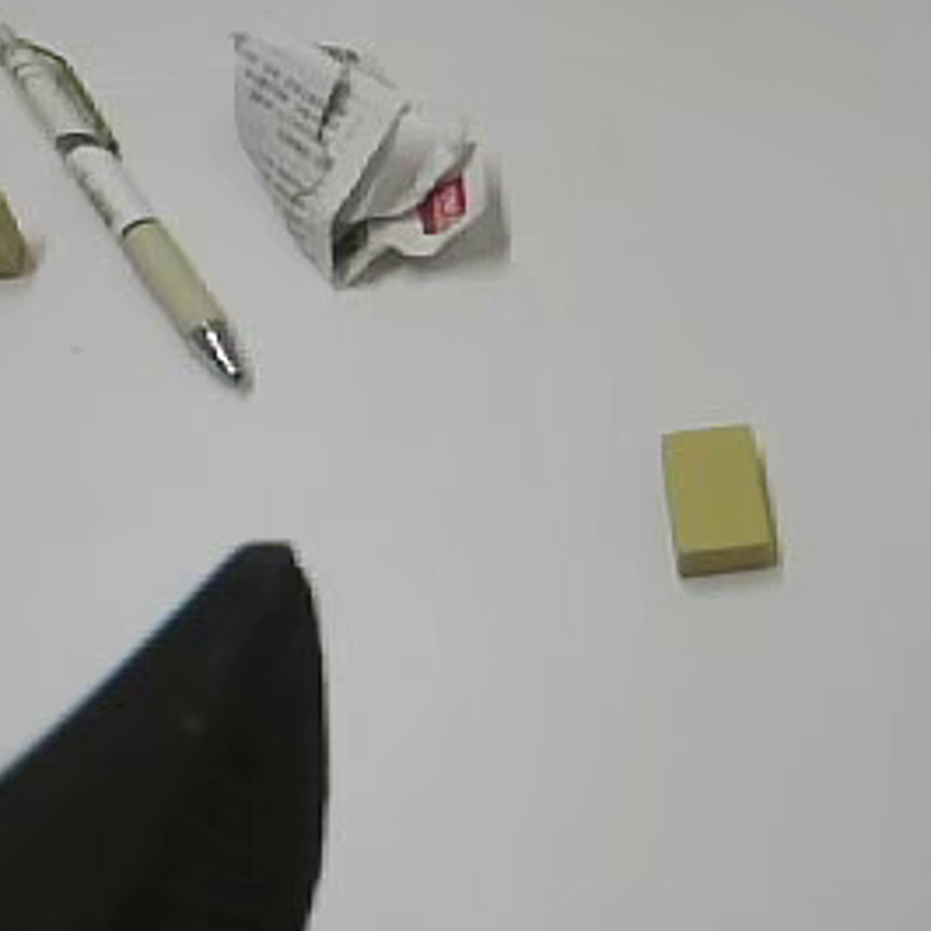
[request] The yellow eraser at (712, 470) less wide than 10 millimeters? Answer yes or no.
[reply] No
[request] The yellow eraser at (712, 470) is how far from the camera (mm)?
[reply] 382 millimeters
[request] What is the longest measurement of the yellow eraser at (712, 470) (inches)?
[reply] 1.3 inches
